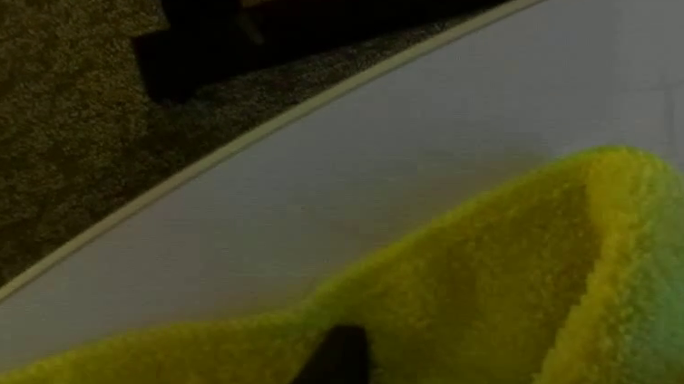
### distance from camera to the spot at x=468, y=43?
Approximately 14.5 centimetres.

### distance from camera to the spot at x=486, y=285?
Approximately 14.3 centimetres.

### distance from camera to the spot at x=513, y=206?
Approximately 14.1 centimetres.

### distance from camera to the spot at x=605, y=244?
Approximately 13.2 centimetres.

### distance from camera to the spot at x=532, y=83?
Approximately 14.5 centimetres.

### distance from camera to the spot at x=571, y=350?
Approximately 12.8 centimetres.

